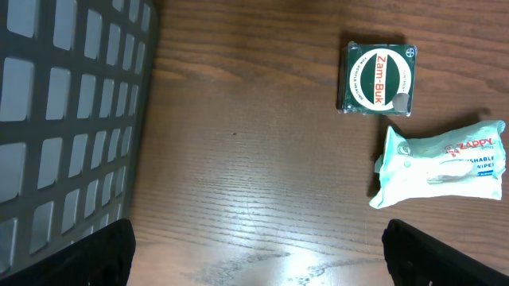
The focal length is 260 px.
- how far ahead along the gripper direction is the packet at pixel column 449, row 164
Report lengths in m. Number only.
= 0.124
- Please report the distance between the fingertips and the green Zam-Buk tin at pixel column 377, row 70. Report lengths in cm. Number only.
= 20.2
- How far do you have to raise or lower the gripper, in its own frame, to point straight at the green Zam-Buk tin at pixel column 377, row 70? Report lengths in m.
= up: 0.029
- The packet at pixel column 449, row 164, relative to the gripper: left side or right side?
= right
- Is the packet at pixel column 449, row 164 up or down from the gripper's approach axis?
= down
